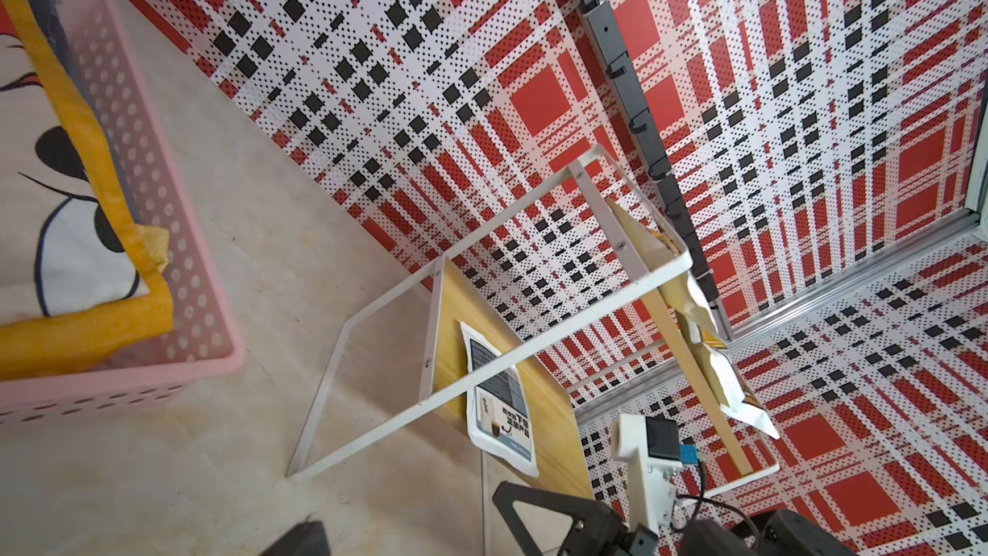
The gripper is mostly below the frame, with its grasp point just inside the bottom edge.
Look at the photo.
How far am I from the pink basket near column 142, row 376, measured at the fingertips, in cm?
~22.8 centimetres
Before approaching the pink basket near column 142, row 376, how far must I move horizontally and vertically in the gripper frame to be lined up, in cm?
left by 19.6 centimetres, down by 3.0 centimetres
